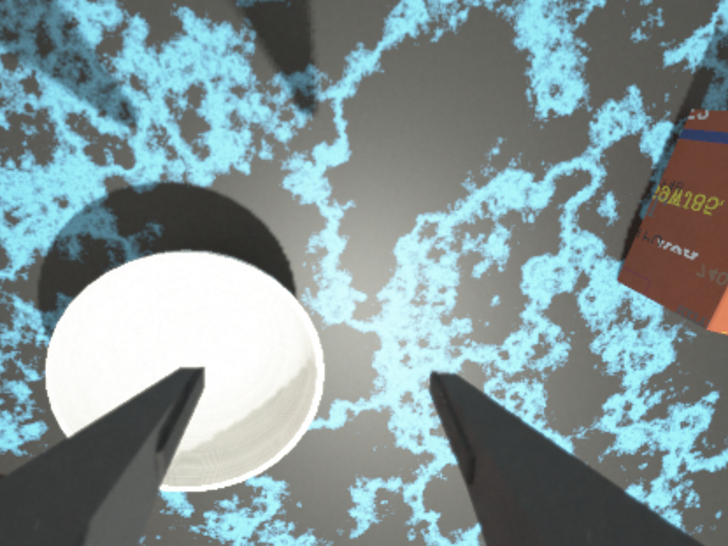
Depth to the bowl at pixel (193,330), please. Tell me briefly.
Answer: About 24.9 cm.
Measure the straight-line distance from the bowl at pixel (193,330) to the spot at (325,330). Tell me briefly.
Answer: Roughly 7.1 cm in a straight line.
Tell me whether the spot at (416,85) is closer to the camera than the spot at (325,330). Answer yes or no.
Answer: Yes.
Say which is nearer to the lens: the spot at (344,383) or the spot at (209,120). Tell me briefly.
Answer: The spot at (209,120) is closest.
distance from camera to the spot at (264,443)? Tell me briefly.
Answer: I'd estimate 25.0 cm.
Please tell me the depth of the spot at (655,51) as seen from the camera. Tell me briefly.
Answer: I'd say 24.8 cm.
If you stretched a string from the spot at (502,244) straight to the spot at (344,383), how long would it be? Tell me briefly.
Answer: It comes to 11.9 cm.
For this image, determine the depth of the spot at (502,244). Tell me briefly.
Answer: Its depth is about 27.0 cm.
